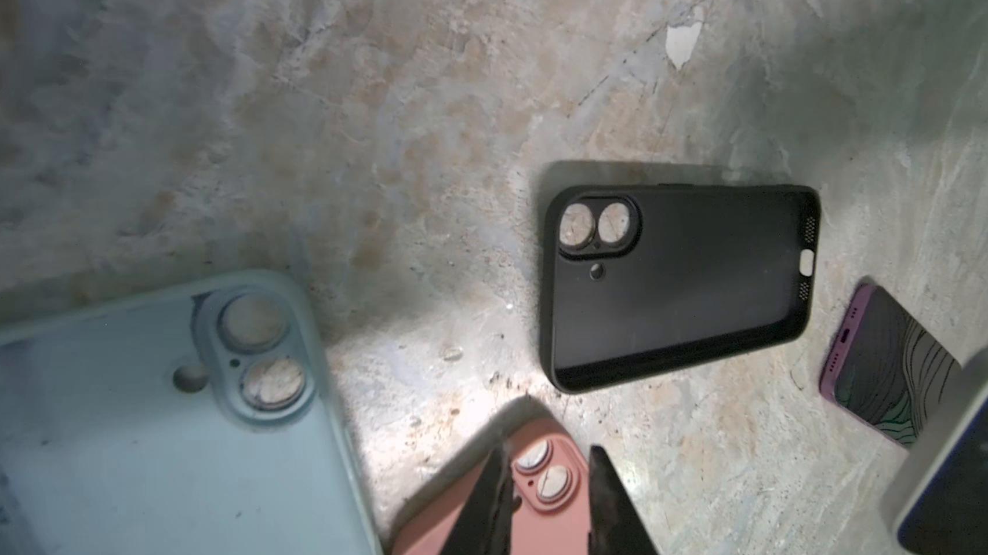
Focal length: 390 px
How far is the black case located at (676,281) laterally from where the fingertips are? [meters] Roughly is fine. 0.06 m to the right, approximately.
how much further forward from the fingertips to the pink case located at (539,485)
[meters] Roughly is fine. Around 0.04 m to go.
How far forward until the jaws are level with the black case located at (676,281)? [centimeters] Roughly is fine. Approximately 8 cm.
